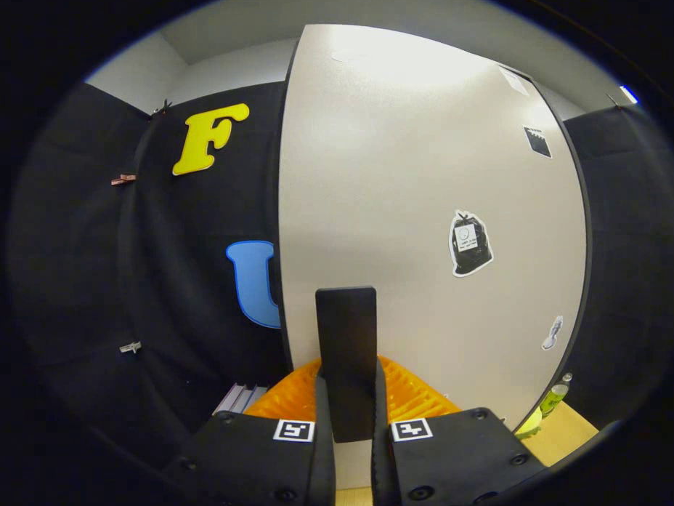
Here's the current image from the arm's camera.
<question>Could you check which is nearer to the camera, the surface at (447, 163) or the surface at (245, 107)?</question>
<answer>the surface at (447, 163)</answer>
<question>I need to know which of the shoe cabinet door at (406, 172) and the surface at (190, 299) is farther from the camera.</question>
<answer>the surface at (190, 299)</answer>
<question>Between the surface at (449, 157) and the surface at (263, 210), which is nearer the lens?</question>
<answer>the surface at (449, 157)</answer>
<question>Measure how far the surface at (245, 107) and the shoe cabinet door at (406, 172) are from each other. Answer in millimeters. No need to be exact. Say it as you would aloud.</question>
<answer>eight hundred forty-nine millimetres</answer>
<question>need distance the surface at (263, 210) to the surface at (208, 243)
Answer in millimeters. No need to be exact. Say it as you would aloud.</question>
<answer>two hundred twenty-eight millimetres</answer>
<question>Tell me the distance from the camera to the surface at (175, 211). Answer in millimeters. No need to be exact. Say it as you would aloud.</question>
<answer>six hundred ninety-six millimetres</answer>
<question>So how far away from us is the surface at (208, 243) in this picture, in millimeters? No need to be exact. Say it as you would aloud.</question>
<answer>seven hundred seventeen millimetres</answer>
